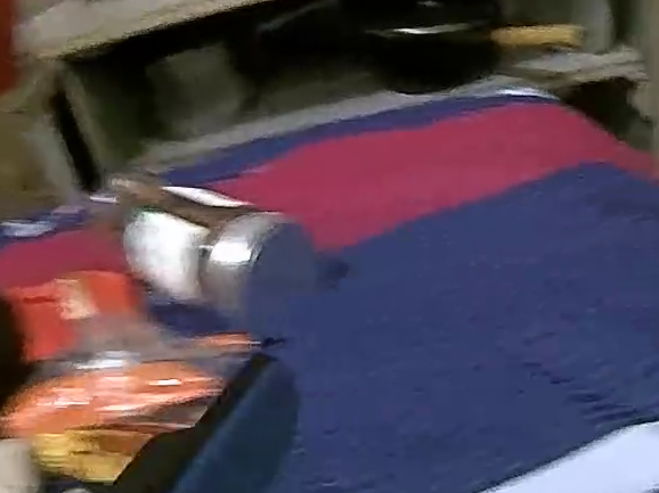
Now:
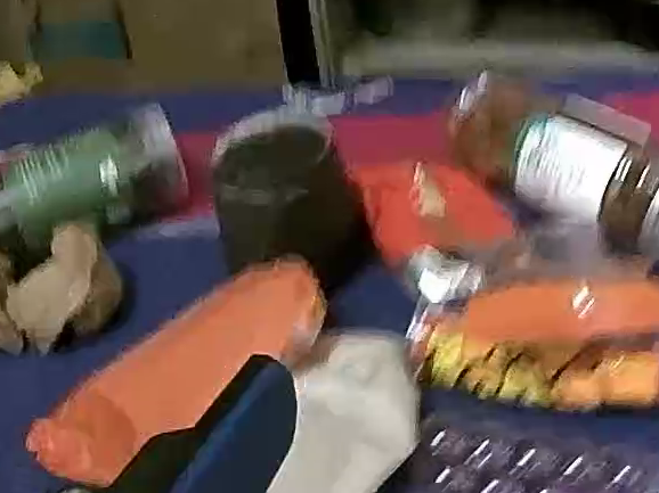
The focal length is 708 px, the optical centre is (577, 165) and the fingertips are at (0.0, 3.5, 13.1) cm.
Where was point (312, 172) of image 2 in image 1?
out of view
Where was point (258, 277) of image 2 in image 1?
out of view
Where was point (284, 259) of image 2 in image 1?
out of view
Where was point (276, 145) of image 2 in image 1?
out of view
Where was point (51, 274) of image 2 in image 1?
out of view
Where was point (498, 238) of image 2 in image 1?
[124, 330]
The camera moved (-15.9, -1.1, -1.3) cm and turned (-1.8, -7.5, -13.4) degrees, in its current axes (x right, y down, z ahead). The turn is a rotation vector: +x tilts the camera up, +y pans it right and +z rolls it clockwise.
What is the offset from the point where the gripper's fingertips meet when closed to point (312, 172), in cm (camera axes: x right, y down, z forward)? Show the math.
Match in image 1: out of view, so can't triangulate
Depth by eye ≈ 27.6 cm
Right of the camera ≈ -10.9 cm
Down from the camera ≈ 0.3 cm
From the fingertips = (right, down, depth) - fingertips = (-10.9, 0.3, 27.6) - (0.0, 3.5, 13.1) = (-10.9, -3.2, 14.5) cm
Would the fingertips close on that exact spot? no
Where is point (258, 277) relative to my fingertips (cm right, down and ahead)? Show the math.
Match in image 1: out of view, so can't triangulate
Depth by eye ≈ 26.3 cm
Right of the camera ≈ -12.9 cm
Down from the camera ≈ 4.5 cm
From the fingertips = (right, down, depth) - fingertips = (-12.9, 4.5, 26.3) - (0.0, 3.5, 13.1) = (-12.9, 1.0, 13.2) cm
Would the fingertips close on that exact spot? no
